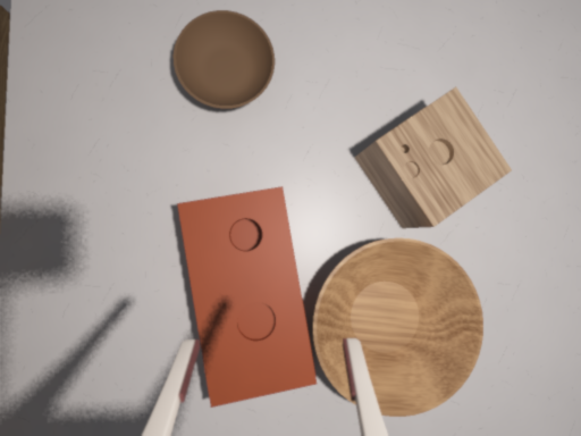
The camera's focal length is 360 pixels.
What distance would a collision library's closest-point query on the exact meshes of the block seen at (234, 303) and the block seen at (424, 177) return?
10 cm
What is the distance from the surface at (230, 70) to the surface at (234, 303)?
27 cm
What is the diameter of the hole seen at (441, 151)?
3 cm
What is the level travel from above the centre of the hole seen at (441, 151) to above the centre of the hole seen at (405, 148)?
4 cm
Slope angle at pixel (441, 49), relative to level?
0°
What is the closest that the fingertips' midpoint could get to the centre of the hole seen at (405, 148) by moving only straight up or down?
19 cm
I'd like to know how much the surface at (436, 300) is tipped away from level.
42°
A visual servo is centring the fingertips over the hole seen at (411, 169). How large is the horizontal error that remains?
19 cm
